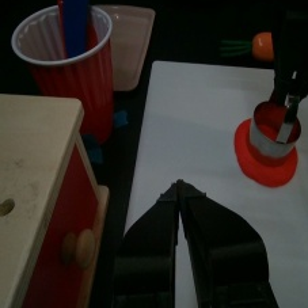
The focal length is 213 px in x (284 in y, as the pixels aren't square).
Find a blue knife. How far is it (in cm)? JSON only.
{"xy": [72, 3], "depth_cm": 22.4}
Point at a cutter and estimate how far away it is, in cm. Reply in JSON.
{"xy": [274, 131], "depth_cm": 24.8}
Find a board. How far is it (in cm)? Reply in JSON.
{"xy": [217, 167], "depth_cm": 26.6}
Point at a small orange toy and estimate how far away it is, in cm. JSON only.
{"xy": [261, 44], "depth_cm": 35.8}
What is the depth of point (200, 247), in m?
0.089
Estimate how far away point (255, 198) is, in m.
0.246
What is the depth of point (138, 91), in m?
0.338
